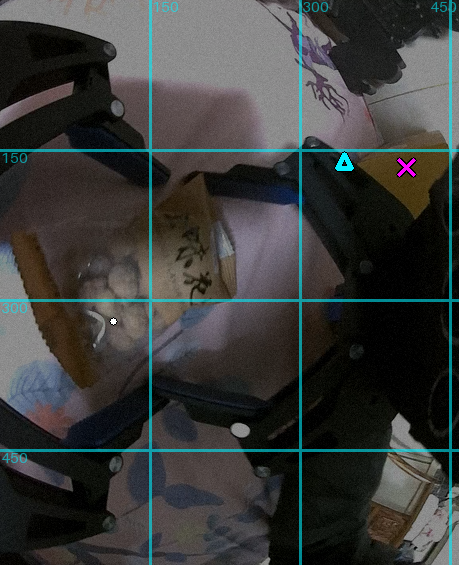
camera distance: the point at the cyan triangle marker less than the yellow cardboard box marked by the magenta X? yes
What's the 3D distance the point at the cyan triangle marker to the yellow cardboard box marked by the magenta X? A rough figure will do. 0.13 m
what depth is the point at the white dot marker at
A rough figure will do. 0.10 m
